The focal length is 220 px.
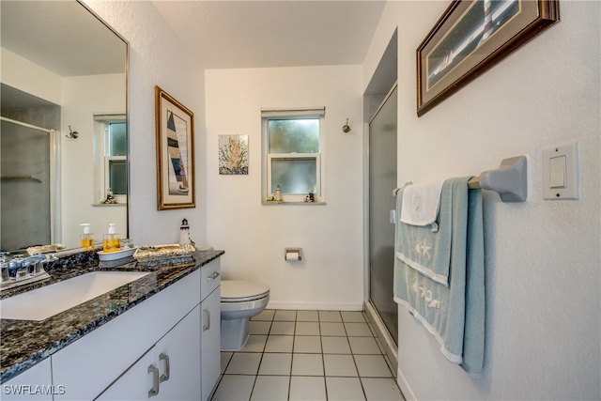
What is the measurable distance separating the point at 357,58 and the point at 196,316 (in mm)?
2387

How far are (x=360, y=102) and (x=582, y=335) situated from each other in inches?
85.3

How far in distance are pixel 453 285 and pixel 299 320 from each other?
66.2 inches

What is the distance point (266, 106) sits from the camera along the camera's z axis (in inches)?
88.7

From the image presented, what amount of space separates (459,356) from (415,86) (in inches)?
45.4

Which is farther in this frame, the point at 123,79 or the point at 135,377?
the point at 123,79

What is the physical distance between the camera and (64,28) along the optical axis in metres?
1.03

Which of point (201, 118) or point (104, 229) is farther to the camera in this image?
point (201, 118)

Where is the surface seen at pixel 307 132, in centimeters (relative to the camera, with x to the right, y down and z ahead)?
(7, -71, 234)

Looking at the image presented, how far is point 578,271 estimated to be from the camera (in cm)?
45

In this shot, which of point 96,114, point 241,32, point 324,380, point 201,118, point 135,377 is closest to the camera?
point 135,377

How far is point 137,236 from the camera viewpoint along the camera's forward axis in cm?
139

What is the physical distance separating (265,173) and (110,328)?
184 centimetres

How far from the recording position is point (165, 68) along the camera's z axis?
1.67 m

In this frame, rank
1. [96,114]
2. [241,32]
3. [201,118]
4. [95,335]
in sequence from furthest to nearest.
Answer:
[201,118], [241,32], [96,114], [95,335]

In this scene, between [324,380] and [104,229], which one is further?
[324,380]

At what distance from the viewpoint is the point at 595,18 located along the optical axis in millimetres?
426

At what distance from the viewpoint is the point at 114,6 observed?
1.24 meters

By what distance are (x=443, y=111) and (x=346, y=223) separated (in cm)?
148

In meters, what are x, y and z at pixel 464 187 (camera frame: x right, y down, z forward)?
(0.51, -0.04, 0.69)

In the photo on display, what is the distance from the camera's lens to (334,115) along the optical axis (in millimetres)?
2230

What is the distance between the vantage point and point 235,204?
2.30 meters

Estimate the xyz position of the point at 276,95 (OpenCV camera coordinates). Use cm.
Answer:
(-24, -106, 225)
